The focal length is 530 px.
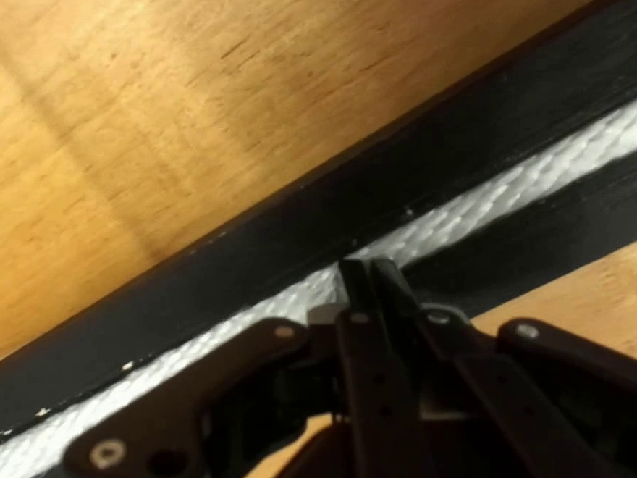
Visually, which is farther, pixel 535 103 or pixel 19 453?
pixel 19 453

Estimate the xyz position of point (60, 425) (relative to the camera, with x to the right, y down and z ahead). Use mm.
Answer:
(-99, 71, 195)

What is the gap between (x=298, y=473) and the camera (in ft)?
0.273

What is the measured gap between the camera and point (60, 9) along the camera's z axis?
0.196 metres

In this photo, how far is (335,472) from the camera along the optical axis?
8.3 centimetres

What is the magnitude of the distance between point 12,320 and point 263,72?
17.0 centimetres

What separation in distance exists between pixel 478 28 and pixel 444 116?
0.207 ft

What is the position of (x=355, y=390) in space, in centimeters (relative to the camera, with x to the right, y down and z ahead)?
(0.6, 2.7, 9.4)

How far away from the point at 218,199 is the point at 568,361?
0.485 feet

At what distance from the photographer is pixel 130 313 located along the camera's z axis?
0.180 m

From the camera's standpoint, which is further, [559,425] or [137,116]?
[137,116]

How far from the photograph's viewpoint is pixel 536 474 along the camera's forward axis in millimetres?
77

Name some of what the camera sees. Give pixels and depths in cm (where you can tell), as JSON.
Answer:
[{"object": "white rope", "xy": [443, 221]}, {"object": "black bar", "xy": [212, 286], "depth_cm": 17.5}, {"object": "wooden table", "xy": [45, 166], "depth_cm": 21.9}]

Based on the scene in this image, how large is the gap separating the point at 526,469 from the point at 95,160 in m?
0.197

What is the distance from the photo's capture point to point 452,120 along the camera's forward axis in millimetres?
154

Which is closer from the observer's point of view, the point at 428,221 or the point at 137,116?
the point at 428,221

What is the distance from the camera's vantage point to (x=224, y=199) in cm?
22.2

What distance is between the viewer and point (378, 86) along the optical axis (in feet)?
0.671
